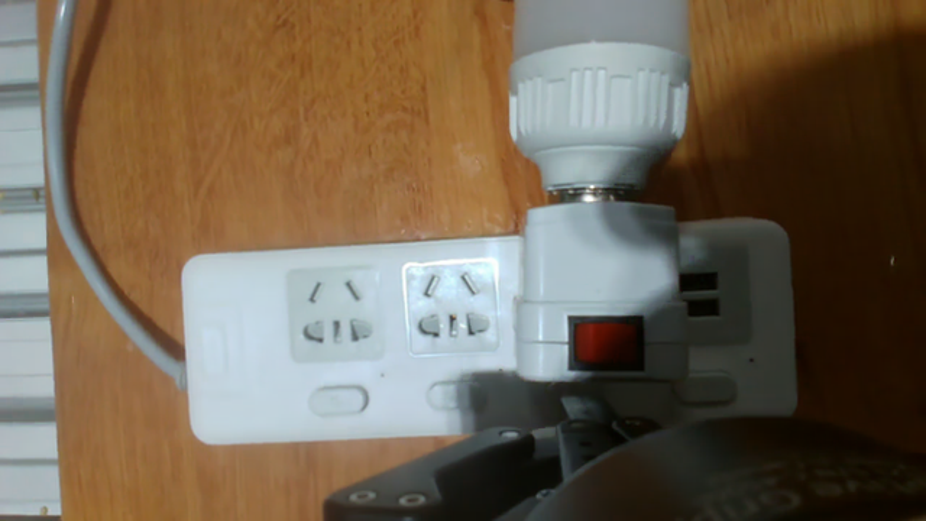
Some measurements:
Input: To bring the socket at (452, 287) to the bulb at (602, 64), should the robot move it toward the left or the right side of the image?
Output: right
Input: Does the socket have a width larger than 0.017 m?
Output: yep
Input: For the bulb to reach the socket, which vertical direction in the image does it need to move?
Output: down
